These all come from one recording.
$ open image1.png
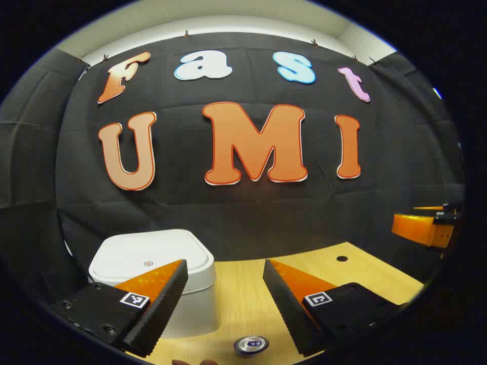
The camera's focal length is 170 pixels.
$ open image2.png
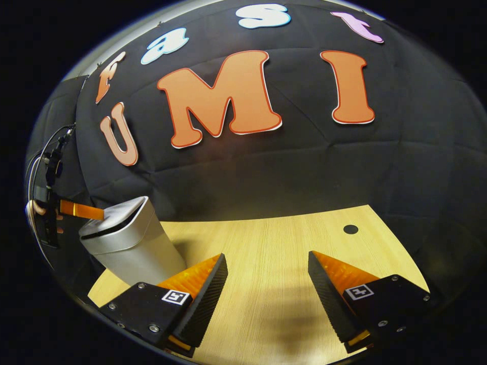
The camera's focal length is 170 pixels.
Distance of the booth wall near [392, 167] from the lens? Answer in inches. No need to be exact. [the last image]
17
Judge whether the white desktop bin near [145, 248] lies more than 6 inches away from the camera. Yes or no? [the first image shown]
yes
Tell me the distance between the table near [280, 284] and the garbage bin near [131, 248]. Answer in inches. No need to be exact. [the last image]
15
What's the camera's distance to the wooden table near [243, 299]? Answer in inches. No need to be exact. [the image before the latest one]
16
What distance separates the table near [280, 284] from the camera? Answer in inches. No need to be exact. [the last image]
13
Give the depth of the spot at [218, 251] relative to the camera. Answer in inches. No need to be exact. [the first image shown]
24
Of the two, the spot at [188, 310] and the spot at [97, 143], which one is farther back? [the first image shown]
spot at [97, 143]
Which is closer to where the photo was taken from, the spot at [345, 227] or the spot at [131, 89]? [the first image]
spot at [131, 89]
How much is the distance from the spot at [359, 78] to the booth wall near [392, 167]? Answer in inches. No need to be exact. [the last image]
16
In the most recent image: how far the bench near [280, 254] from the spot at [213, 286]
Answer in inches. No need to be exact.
16
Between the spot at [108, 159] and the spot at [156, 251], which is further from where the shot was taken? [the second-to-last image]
spot at [108, 159]
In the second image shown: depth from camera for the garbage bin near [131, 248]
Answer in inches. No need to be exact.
11
